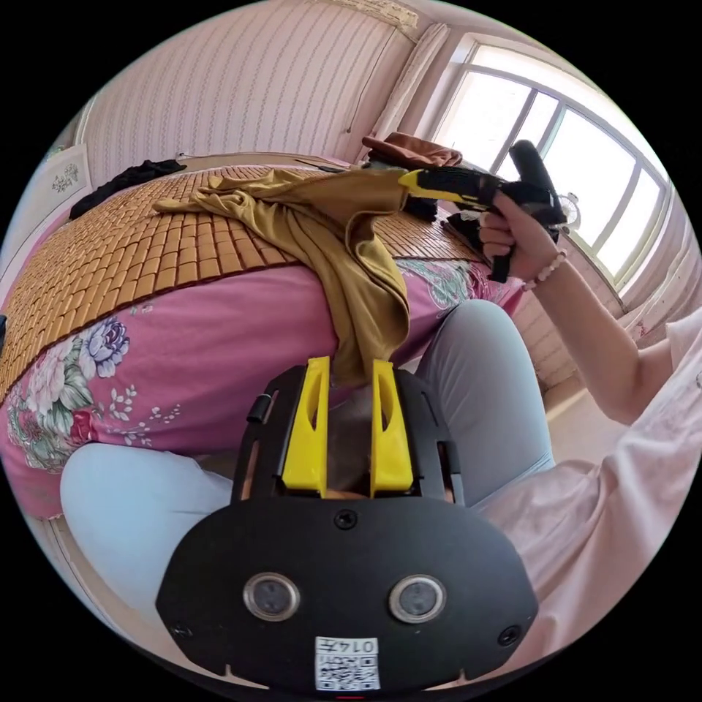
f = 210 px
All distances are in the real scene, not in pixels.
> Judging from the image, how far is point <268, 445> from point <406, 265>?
About 36.4 centimetres.
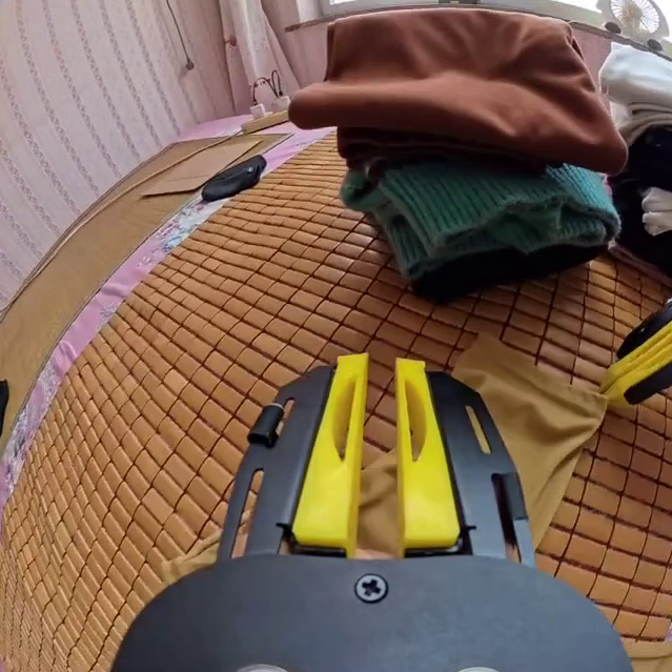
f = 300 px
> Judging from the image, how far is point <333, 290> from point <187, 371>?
About 22.7 centimetres.
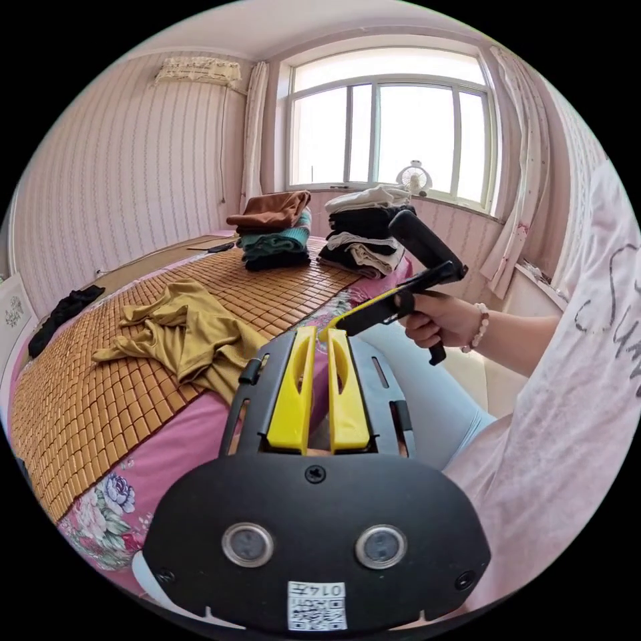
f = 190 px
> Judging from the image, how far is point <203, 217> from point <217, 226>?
About 23.9 centimetres.
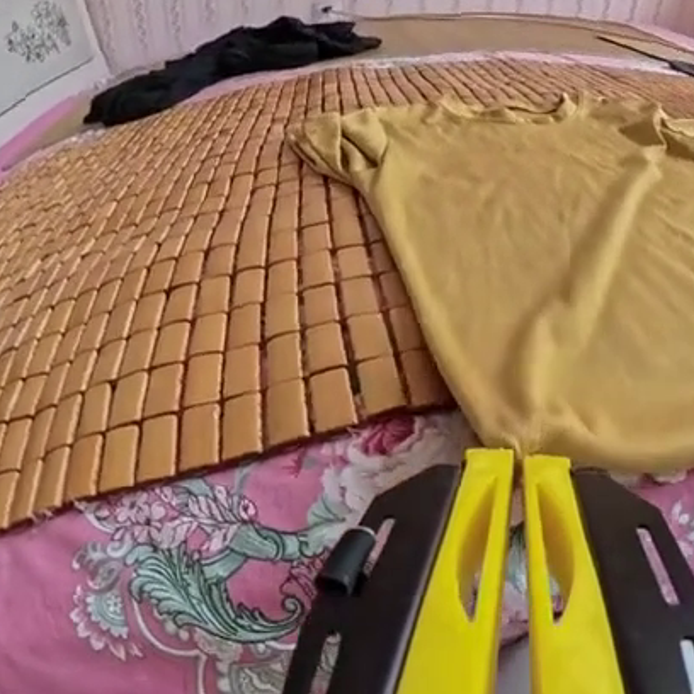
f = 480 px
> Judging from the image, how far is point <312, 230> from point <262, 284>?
About 7.5 centimetres.
